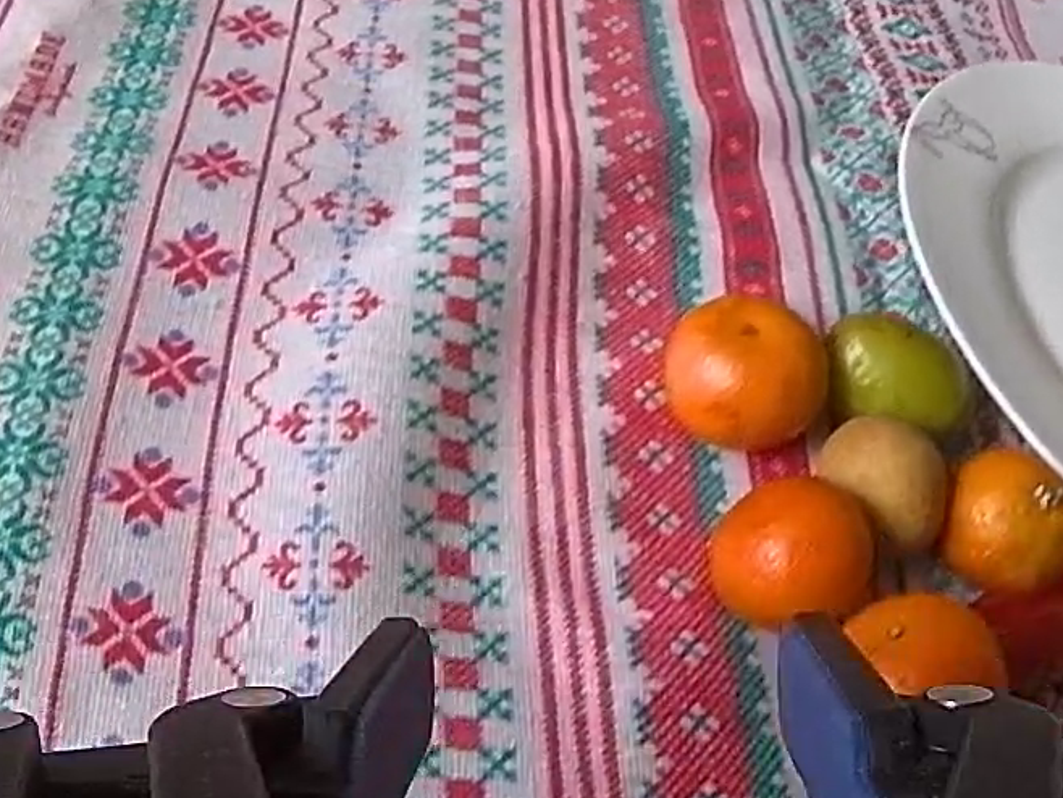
How wide must the gripper open to fit around the orange located at column 747, row 372 in cm? Digits only.
3.3
How far off is the orange located at column 747, row 372 from the patterned cloth located at column 262, row 226 in cm? Digits only.
10.8
